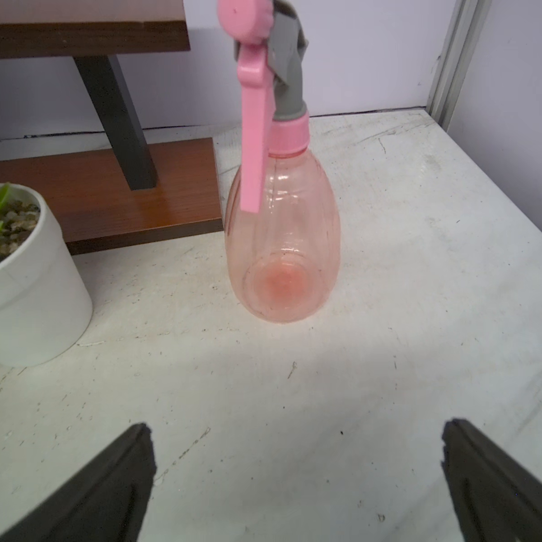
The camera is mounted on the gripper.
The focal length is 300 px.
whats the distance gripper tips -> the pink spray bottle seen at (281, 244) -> 11.1 centimetres, roughly.
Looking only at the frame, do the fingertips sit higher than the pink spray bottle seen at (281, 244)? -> No.
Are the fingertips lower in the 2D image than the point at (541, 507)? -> No.
